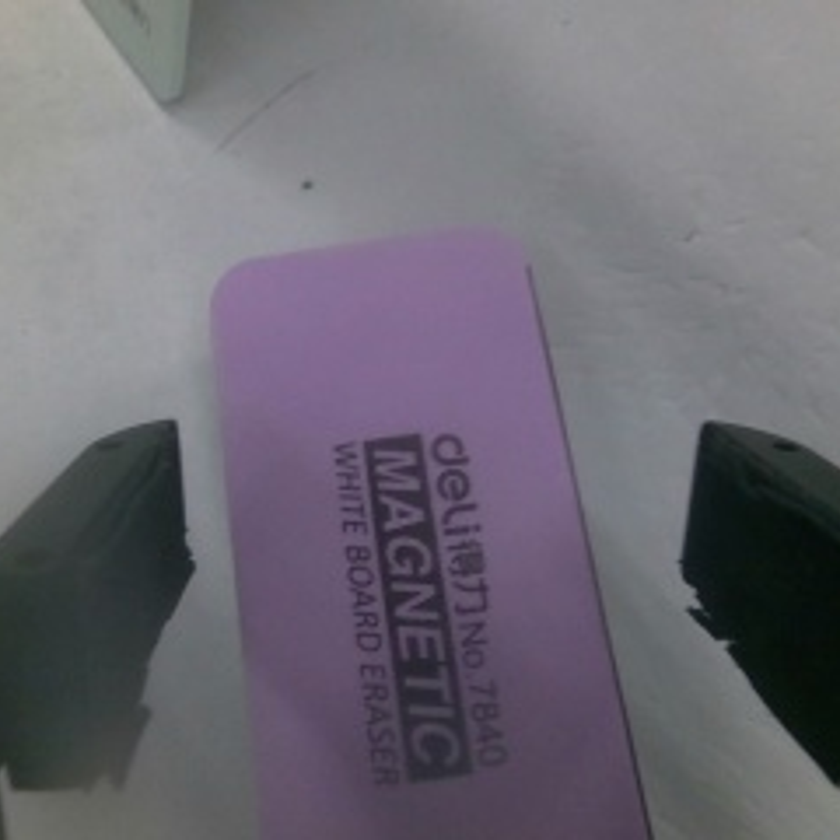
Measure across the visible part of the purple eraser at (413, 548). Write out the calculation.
Actual size: about 4.9 cm
Endpoints: (239, 566), (584, 532)
Size in the image = sqrt((584 - 239)^2 + (566 - 532)^2) = 347 px
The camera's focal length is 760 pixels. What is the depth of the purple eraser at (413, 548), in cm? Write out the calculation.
Distance = focal length * actual size / size in the image = 760 * 4.9 / 347 = 10.7 cm
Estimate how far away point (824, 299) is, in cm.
14.5
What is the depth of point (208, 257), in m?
0.151
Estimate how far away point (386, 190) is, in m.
0.154
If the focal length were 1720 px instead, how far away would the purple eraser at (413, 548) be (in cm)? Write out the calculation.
Distance = focal length * actual size / size in the image = 1720 * 4.9 / 347 = 24.3 cm
